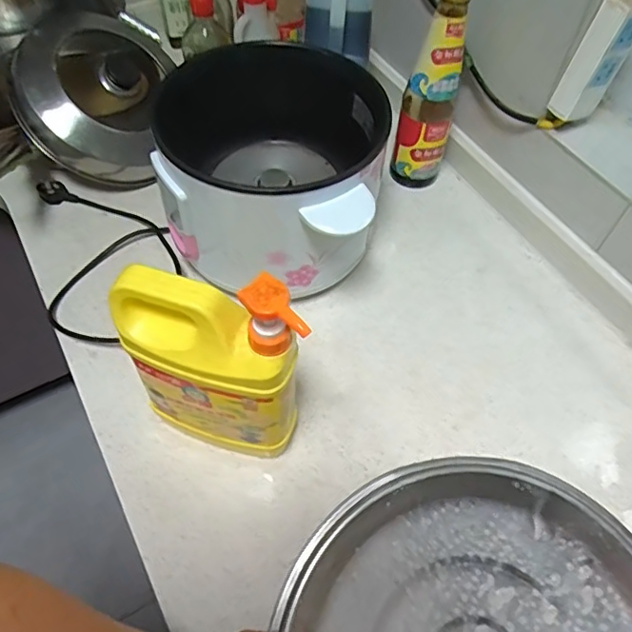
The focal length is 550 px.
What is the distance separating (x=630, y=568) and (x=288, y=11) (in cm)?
83.4

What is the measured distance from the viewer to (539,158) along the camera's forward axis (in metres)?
0.691

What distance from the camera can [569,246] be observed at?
698 millimetres

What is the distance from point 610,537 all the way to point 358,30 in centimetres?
65.1

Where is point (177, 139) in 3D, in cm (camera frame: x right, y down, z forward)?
(-15.8, -20.2, 62.8)

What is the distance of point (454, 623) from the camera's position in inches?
18.17

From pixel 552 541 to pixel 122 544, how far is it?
104.3cm

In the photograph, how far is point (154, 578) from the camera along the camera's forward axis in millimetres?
496

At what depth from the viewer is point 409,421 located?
592 millimetres

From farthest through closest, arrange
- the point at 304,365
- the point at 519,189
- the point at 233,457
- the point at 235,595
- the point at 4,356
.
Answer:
1. the point at 4,356
2. the point at 519,189
3. the point at 304,365
4. the point at 233,457
5. the point at 235,595

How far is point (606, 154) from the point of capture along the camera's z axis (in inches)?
25.51

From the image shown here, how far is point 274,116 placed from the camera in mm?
670

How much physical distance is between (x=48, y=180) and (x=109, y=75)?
16.5 cm

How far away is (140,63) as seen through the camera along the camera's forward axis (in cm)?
73.8

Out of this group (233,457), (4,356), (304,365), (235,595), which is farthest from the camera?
(4,356)

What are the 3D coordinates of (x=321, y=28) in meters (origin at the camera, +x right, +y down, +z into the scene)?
(0.007, -0.370, 0.704)

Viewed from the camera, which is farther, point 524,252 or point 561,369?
point 524,252

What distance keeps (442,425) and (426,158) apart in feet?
1.215

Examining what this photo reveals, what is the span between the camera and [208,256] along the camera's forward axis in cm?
63.9

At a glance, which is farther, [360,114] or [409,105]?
[409,105]

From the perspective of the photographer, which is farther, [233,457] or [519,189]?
[519,189]

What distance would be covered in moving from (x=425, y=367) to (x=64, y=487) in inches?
41.89

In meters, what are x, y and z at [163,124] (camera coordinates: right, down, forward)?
(-0.167, -0.210, 0.601)
